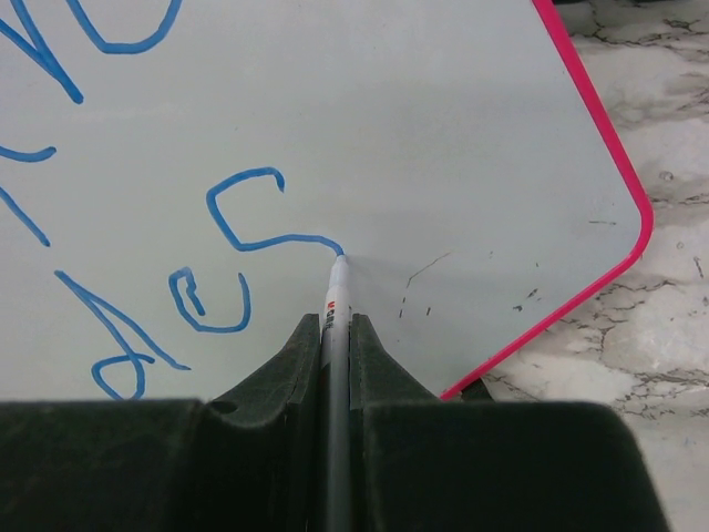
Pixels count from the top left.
Q: Is the spot at pixel (685, 183) nearer to the camera than the spot at pixel (115, 101), or the other way round?
A: The spot at pixel (115, 101) is in front.
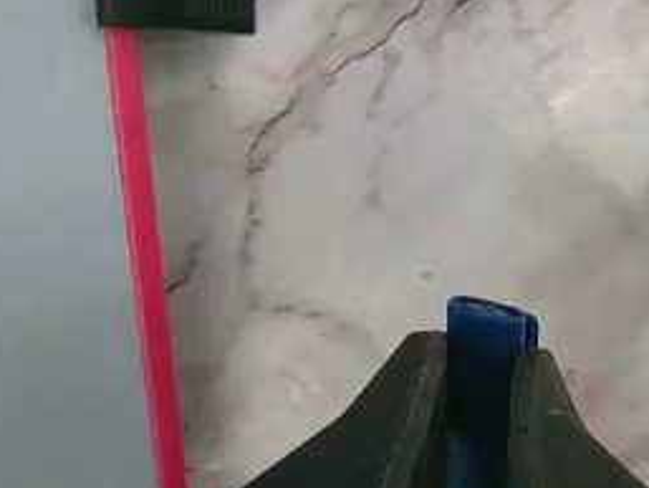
Q: Is the spot at pixel (94, 292) nearer to the camera than the spot at pixel (561, 304), or the other way round?
A: The spot at pixel (94, 292) is in front.
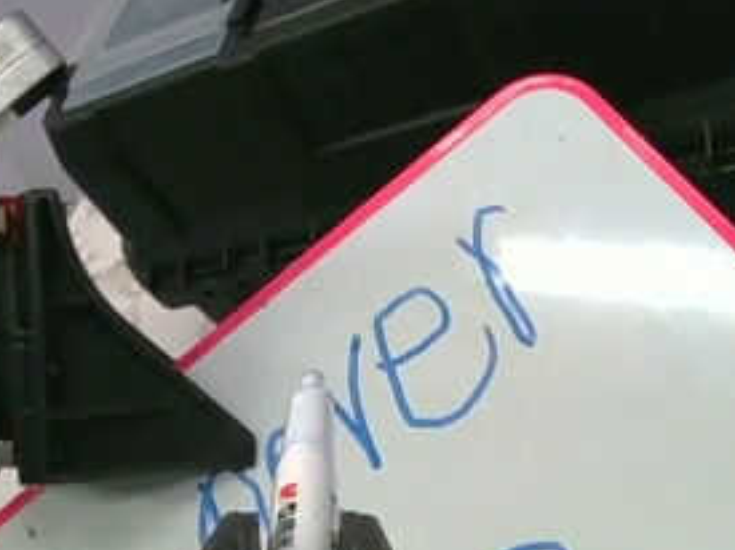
Q: Is the spot at pixel (487, 471) nearer to the camera than the spot at pixel (260, 89), or the other way round?
A: The spot at pixel (487, 471) is in front.
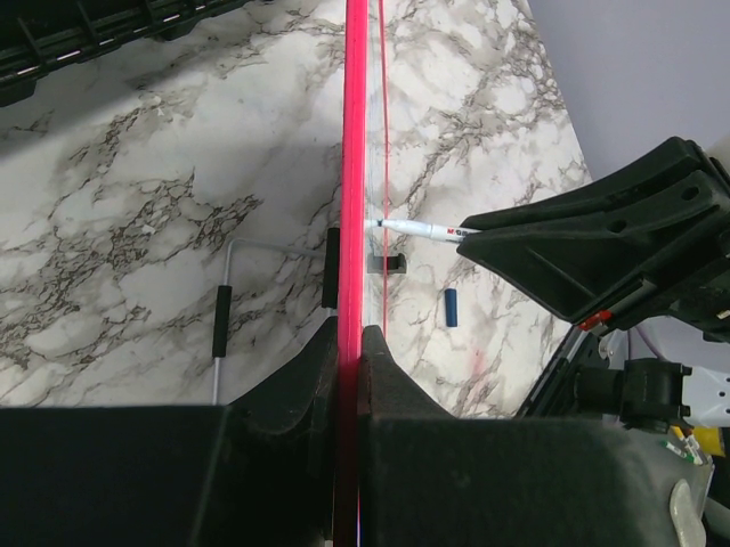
Q: Is the spot at pixel (585, 380) nearer to the camera than the spot at pixel (577, 301), or the other way round?
A: The spot at pixel (577, 301) is in front.
